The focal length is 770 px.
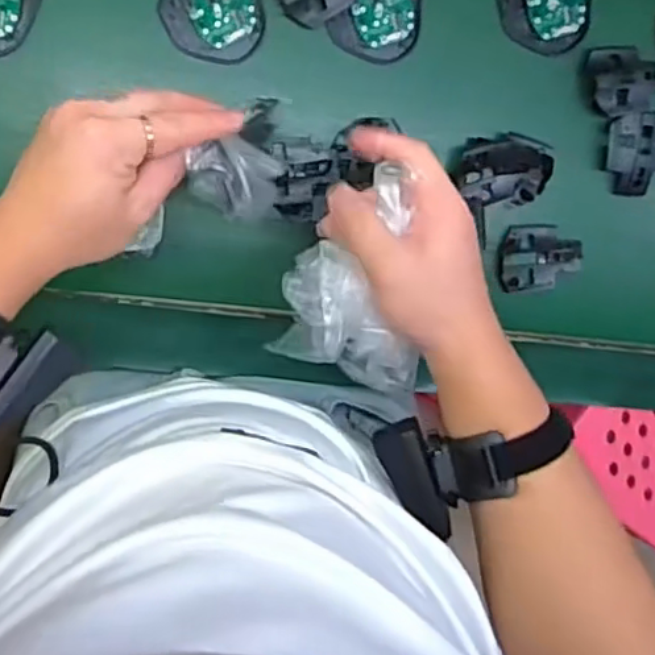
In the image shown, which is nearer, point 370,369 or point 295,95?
point 370,369

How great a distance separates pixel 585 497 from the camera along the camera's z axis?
0.43 metres

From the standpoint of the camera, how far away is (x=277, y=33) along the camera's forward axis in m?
0.56

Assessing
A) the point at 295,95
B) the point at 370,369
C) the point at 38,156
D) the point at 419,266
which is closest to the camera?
the point at 38,156

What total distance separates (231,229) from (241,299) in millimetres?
57

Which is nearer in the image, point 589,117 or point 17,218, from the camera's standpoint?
point 17,218

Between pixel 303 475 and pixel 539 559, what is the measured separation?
0.14 metres

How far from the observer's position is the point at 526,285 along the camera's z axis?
626mm

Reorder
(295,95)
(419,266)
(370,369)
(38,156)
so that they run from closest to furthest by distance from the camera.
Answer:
(38,156)
(419,266)
(370,369)
(295,95)

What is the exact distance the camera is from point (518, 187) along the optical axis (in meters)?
0.61

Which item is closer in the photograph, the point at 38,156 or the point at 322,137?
the point at 38,156

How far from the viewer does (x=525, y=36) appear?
1.939 ft

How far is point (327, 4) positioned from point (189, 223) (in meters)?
0.19

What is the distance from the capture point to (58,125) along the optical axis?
1.261ft

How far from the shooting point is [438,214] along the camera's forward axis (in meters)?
0.44

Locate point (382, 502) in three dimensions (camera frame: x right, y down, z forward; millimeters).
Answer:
(29, 93, 422)

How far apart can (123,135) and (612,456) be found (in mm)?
805

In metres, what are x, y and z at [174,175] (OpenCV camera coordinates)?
(-0.086, -0.086, 0.426)

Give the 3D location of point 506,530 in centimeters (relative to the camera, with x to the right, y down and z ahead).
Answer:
(9.6, 10.9, 43.4)

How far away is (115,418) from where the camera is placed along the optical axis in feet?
1.65

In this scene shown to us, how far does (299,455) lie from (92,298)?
24.3 cm

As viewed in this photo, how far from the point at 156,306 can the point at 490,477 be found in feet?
0.95

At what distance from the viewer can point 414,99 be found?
0.59 m
